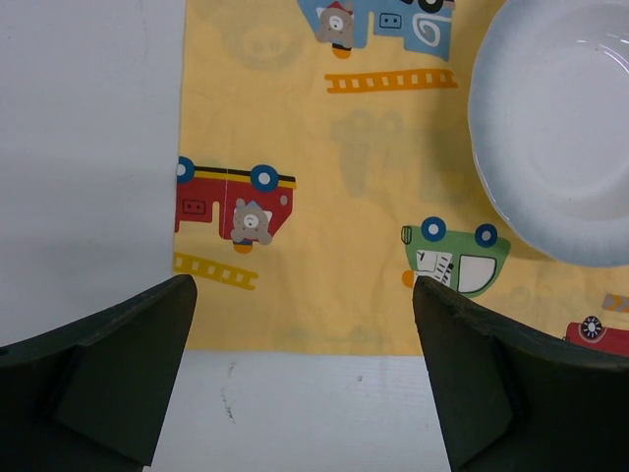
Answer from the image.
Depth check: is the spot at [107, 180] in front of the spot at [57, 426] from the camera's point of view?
no
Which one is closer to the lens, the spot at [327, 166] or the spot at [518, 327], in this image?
the spot at [518, 327]
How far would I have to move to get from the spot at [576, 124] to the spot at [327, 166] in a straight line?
184 mm
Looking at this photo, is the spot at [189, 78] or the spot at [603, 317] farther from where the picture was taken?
the spot at [603, 317]
